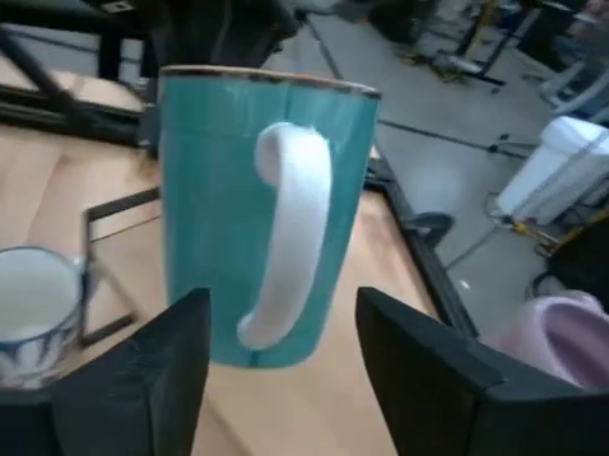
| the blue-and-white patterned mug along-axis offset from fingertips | 166 millimetres |
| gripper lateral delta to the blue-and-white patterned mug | left: 179 millimetres |
